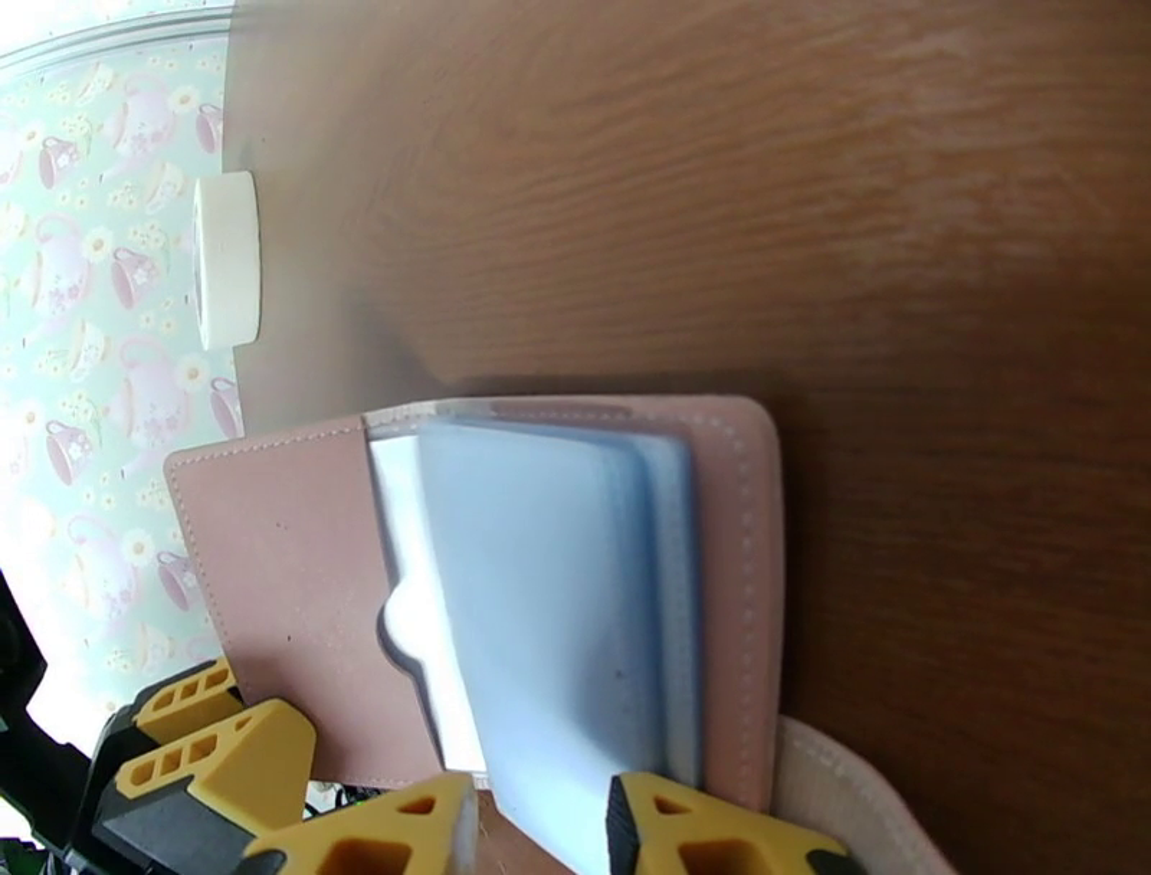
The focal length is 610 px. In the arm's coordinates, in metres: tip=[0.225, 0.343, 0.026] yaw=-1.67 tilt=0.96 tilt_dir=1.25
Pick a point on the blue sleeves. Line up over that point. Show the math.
Blue sleeves: pixel (561, 618)
Spot straight below the gripper: (598, 769)
Error right in the image ~ -0.006 m
Error up in the image ~ 0.029 m
Image right, in the arm's axes = (cos(yaw), sin(yaw)) = (cos(-1.67), sin(-1.67)) = (-0.099, -0.995)
Image up, in the arm's axes = (-sin(yaw), cos(yaw)) = (0.995, -0.099)
Move = error right * image right + error up * image up = -0.006 * (-0.099, -0.995) + 0.029 * (0.995, -0.099) = (0.029, 0.003) m
New position = tip + move = (0.225, 0.343) + (0.029, 0.003) = (0.254, 0.346) m
Length of the move = sqrt(0.029**2 + 0.003**2) = 0.029 m
Lined up to begin with (within 0.02 m)? 0.029 >= 0.02, so no
